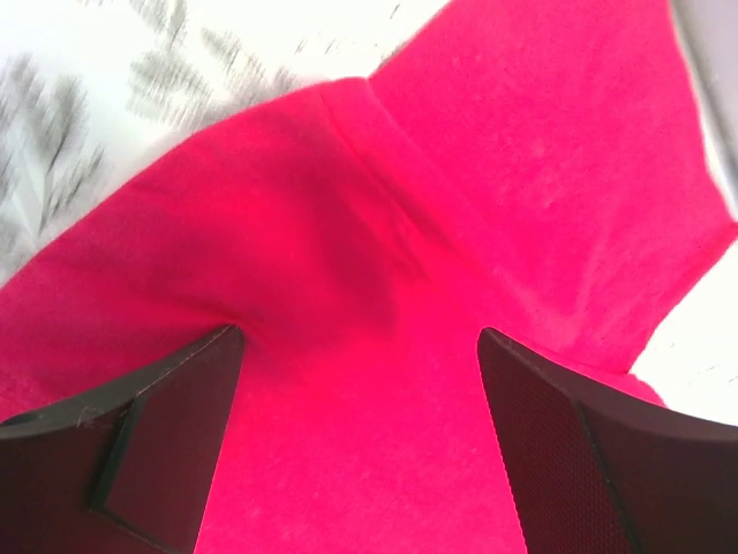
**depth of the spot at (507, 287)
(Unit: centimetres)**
18.6 cm.

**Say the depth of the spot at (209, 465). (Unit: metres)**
0.121 m.

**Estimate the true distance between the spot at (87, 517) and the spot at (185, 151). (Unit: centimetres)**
9.6 cm.

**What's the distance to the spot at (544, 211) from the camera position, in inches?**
7.4 in.

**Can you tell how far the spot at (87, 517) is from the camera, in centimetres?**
6.9 cm.

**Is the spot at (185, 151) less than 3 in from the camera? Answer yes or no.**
No.

